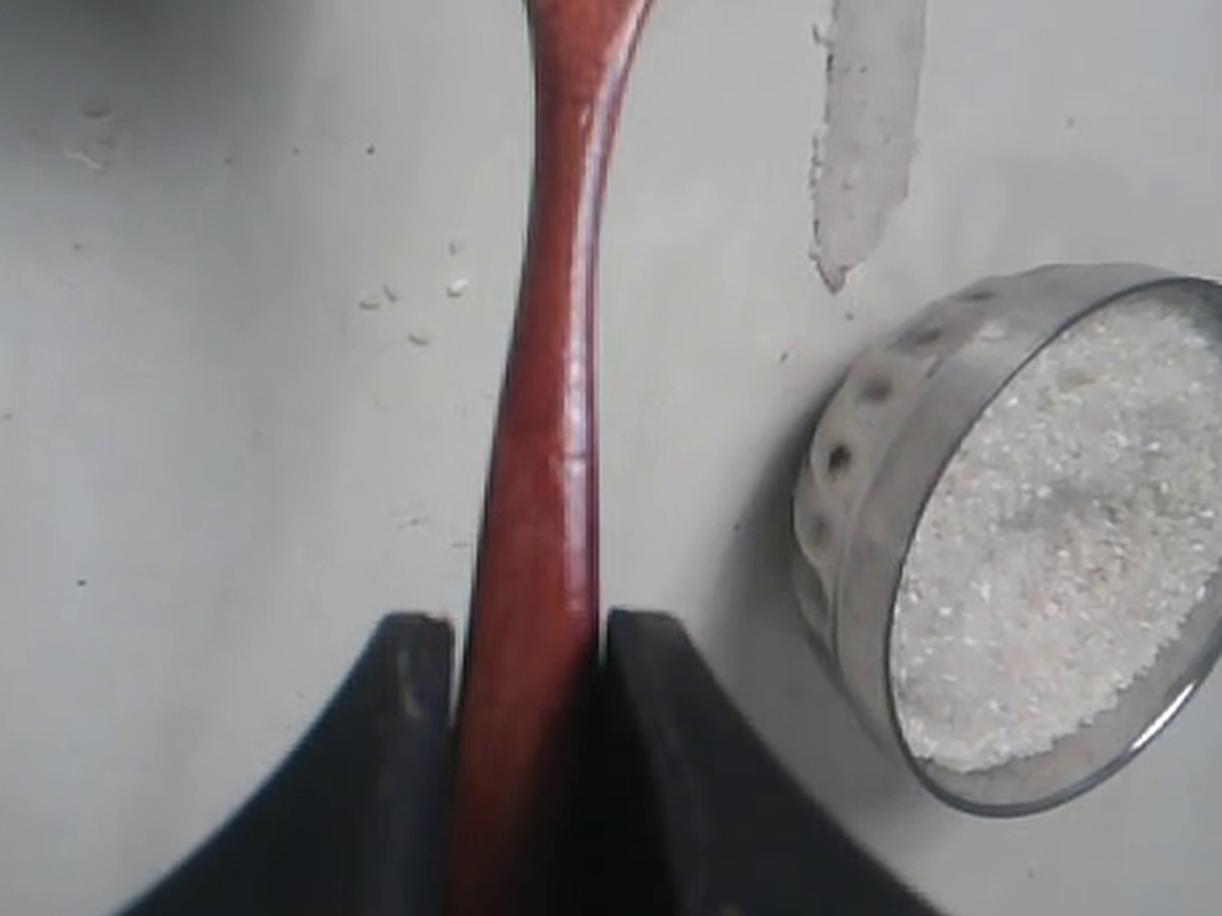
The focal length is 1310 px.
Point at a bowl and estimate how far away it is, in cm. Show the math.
Position in the image: (901, 414)
Edge pixels: (918, 776), (1141, 266)
Size in pixels = √((1141 - 918)² + (776 - 266)²) = 557 px
Real size ≈ 12.9 cm
Depth = focal length · real size / size in pixels = 1310 · 12.9 / 557 = 30.3 cm
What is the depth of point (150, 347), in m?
0.251
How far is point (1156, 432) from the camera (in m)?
0.324
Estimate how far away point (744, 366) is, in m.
0.327
